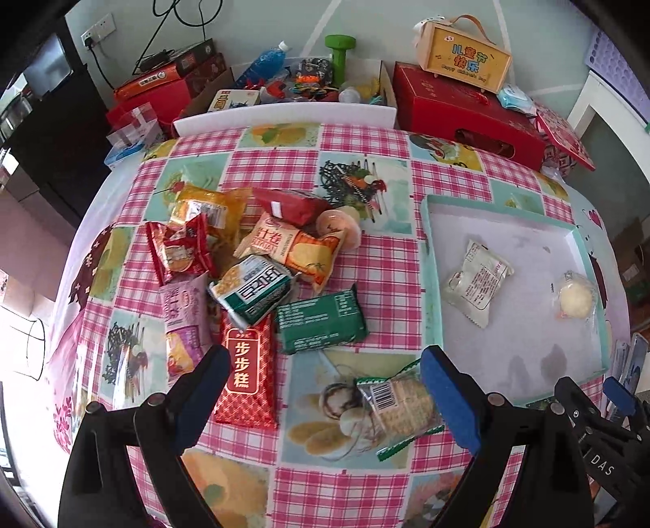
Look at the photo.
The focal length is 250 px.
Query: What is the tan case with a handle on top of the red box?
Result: A small carry box with Chinese lettering
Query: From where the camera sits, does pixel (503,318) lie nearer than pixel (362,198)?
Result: yes
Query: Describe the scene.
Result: A round table with a checked, food-print cloth holds a pile of colourful packaged snacks beside a shallow tray with two more packs in it. Boxes and a container of assorted items line the far edge. Black robotic gripper parts reach in from the bottom of the view.
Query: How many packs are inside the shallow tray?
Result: Two
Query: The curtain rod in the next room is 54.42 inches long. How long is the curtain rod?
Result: The curtain rod is 54.42 inches long.
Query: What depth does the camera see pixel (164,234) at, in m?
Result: around 0.214 m
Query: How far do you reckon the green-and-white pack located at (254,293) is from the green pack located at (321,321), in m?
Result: around 0.061 m
